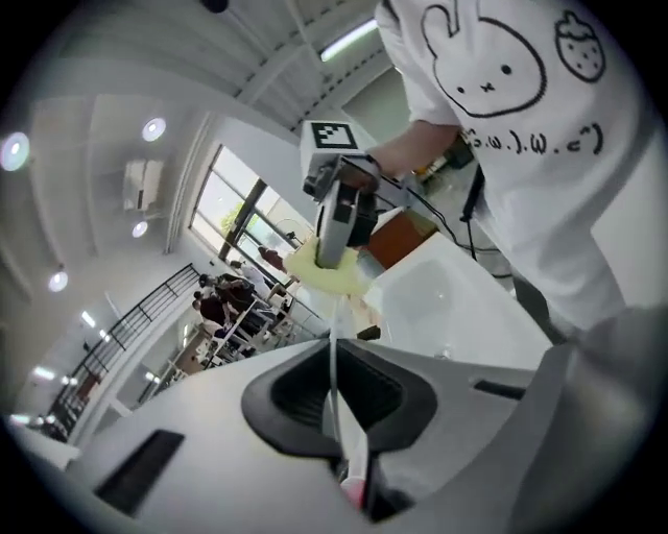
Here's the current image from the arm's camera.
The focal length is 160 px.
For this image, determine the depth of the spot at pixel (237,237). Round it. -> 464 cm
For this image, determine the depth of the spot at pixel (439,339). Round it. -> 37 cm
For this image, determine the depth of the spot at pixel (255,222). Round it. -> 437 cm
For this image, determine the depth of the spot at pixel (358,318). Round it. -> 40 cm
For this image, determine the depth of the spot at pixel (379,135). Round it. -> 277 cm
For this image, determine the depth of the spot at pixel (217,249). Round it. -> 499 cm
